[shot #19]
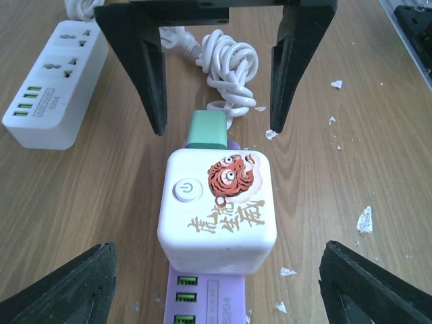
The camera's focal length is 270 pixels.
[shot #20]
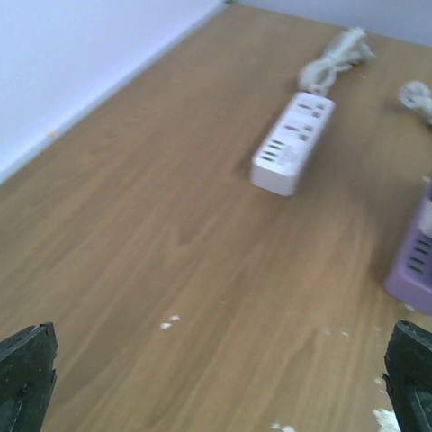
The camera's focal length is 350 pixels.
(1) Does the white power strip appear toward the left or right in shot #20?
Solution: Right.
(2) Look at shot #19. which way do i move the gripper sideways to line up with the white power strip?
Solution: Left.
